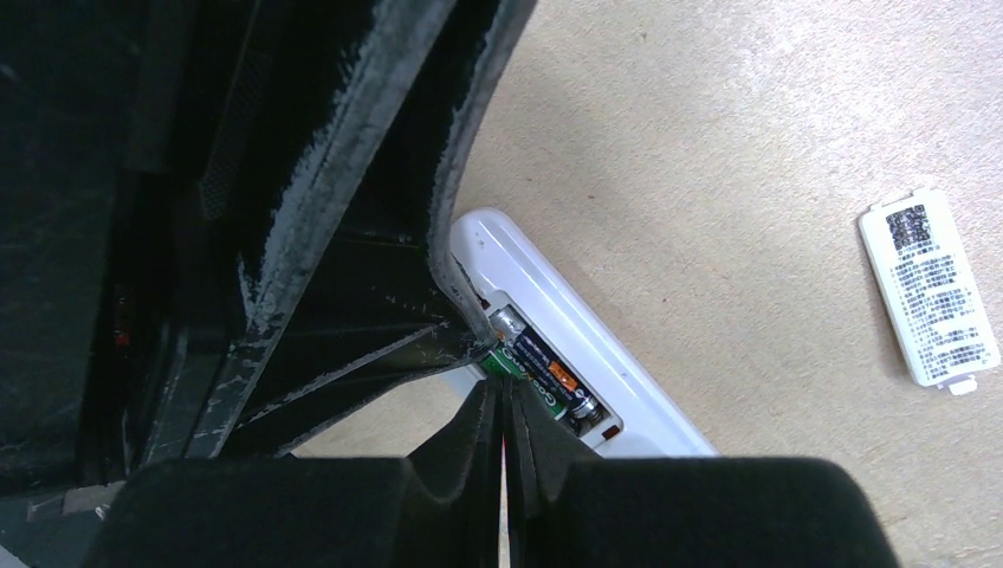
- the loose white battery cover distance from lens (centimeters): 15.1
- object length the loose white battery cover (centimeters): 5.6
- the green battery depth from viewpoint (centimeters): 15.1
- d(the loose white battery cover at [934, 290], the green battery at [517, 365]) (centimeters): 12.6
